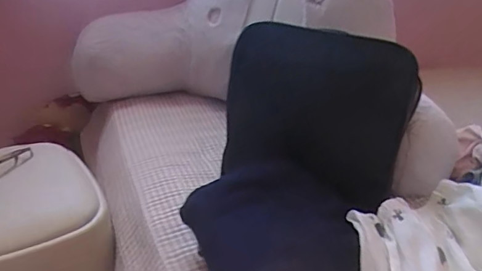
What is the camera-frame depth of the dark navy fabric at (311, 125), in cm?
74.9
